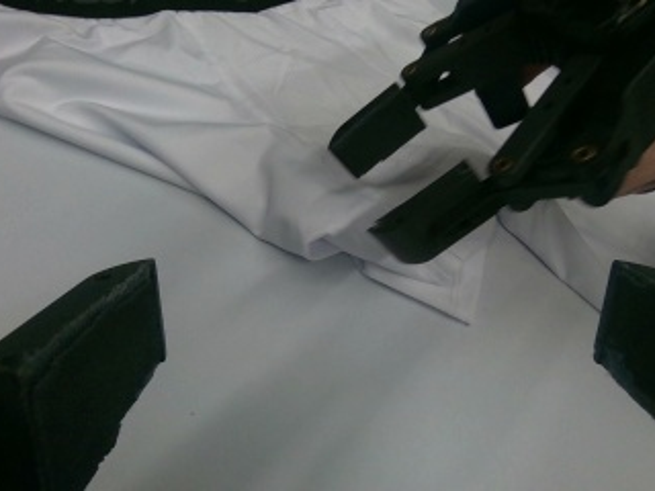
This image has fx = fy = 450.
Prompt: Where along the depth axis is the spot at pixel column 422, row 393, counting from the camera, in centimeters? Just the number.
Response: 19.8

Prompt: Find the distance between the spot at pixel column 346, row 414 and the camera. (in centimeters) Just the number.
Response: 18.6

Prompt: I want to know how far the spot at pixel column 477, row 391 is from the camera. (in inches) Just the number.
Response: 8.0

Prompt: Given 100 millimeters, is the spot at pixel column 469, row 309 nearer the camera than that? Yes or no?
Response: No.

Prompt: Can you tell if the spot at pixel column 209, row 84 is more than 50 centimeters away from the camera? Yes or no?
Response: No.

